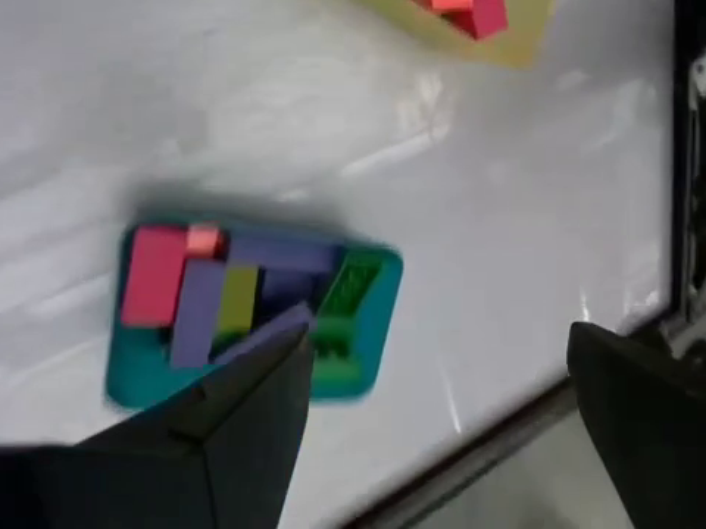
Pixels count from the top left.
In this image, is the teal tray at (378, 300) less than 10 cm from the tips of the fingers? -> no
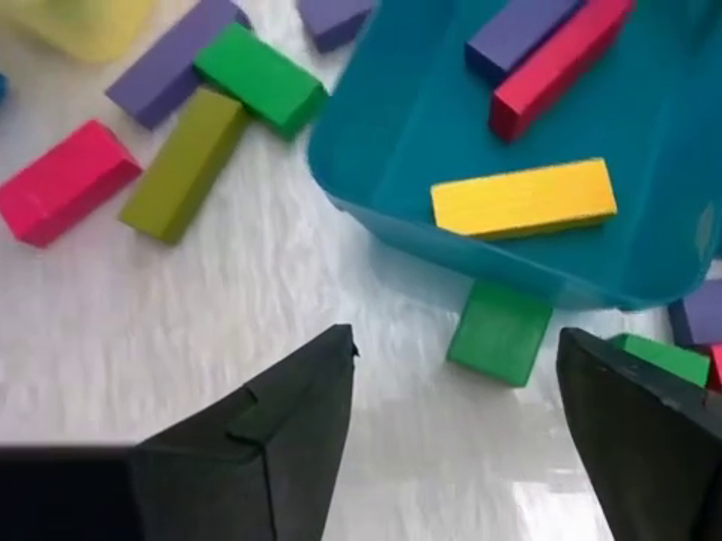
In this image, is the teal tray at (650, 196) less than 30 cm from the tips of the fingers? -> yes
